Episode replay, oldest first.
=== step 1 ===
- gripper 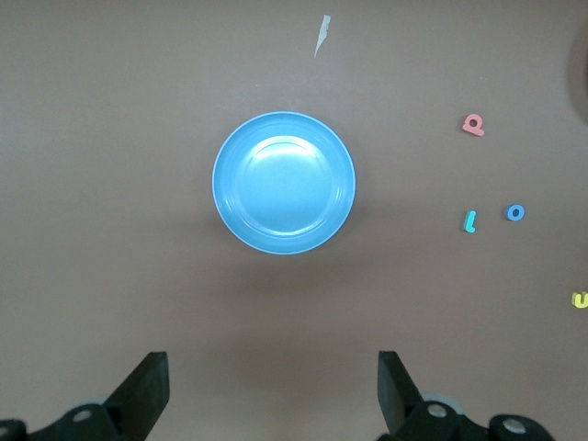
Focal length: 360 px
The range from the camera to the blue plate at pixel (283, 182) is 511 mm.
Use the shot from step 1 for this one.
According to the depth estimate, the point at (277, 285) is 546 mm from the camera.
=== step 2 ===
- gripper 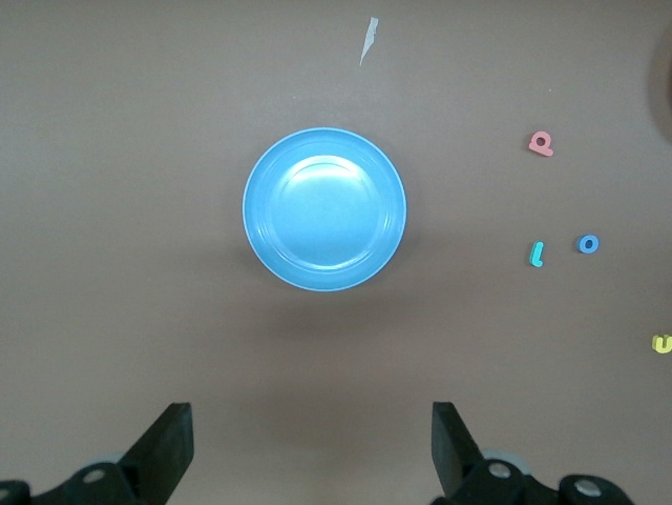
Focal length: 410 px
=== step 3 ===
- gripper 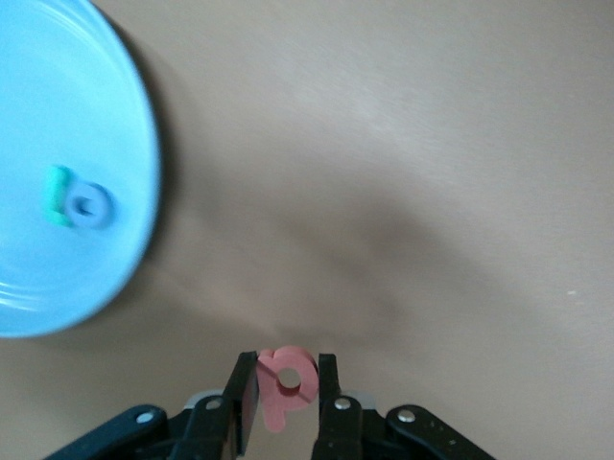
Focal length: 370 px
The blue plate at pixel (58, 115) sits 199 mm from the camera.
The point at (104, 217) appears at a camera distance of 201 mm.
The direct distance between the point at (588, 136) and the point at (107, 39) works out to 228 mm.
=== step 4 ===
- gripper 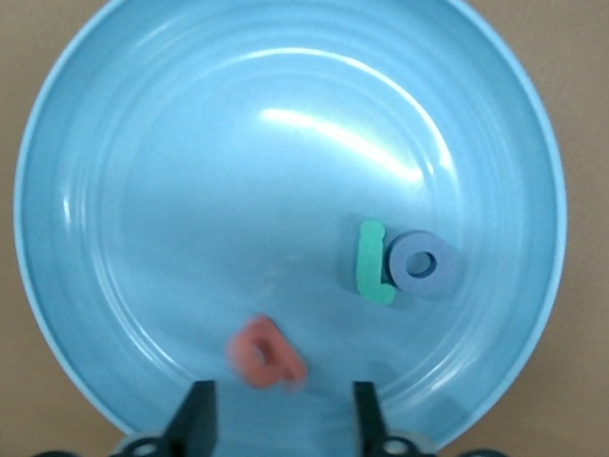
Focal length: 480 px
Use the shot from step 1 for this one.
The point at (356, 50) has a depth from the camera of 481 mm.
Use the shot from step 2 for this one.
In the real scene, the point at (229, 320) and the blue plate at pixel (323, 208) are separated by 195 mm, point to point.
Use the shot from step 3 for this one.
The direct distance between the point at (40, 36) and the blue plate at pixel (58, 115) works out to 39 mm.
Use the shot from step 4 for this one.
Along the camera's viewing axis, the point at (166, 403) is 188 mm out.
